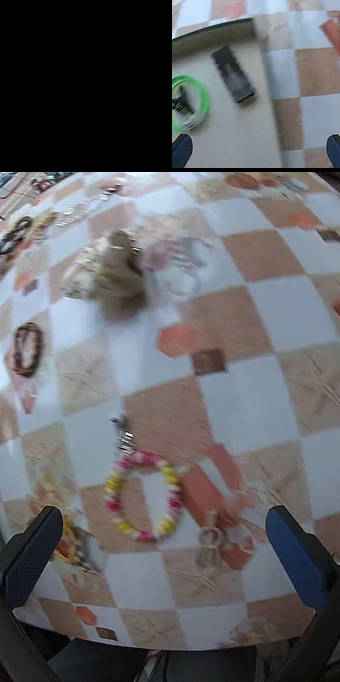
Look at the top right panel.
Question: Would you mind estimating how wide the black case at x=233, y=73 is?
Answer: About 0.029 meters across.

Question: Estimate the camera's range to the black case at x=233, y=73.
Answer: 0.206 meters, roughly.

